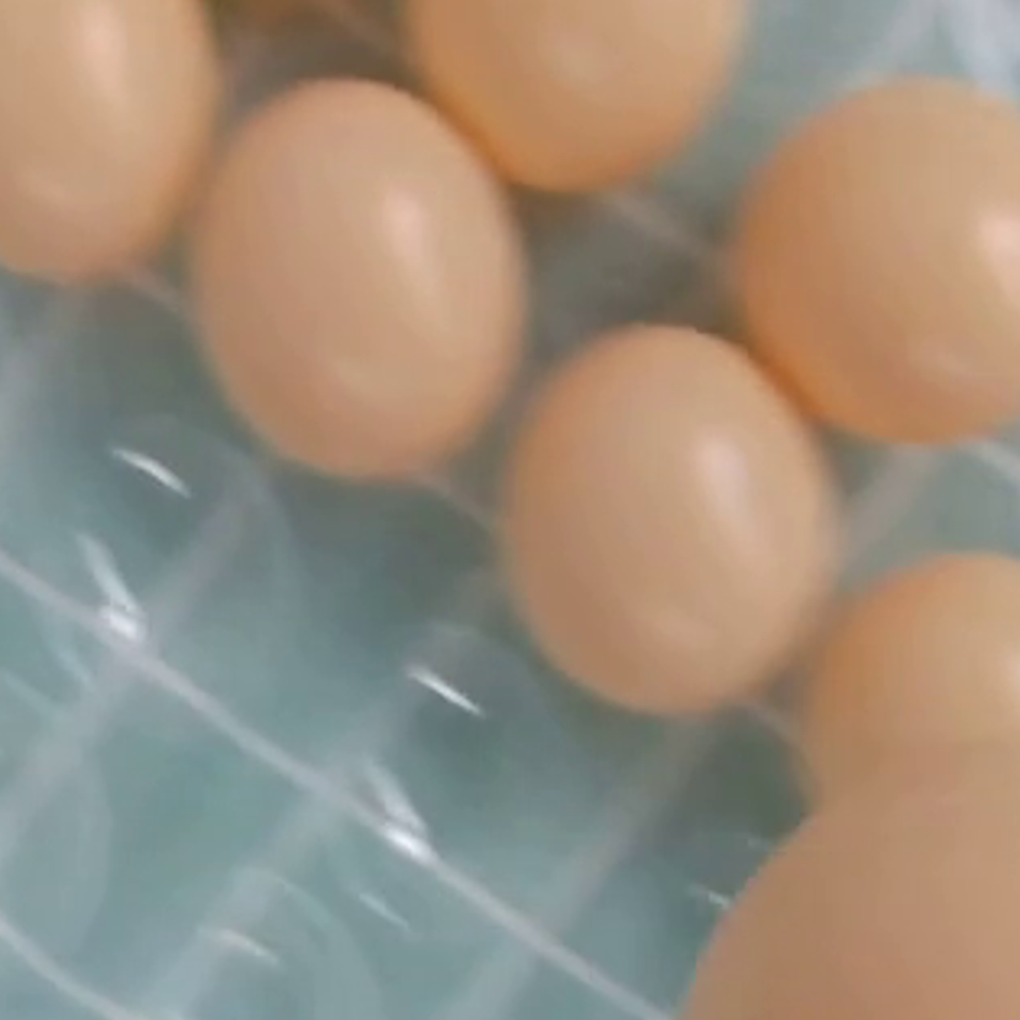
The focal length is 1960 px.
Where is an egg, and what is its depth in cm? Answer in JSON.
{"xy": [918, 241], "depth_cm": 24.2}
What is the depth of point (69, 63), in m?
0.24
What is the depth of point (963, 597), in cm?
24.8
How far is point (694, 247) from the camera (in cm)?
27.6
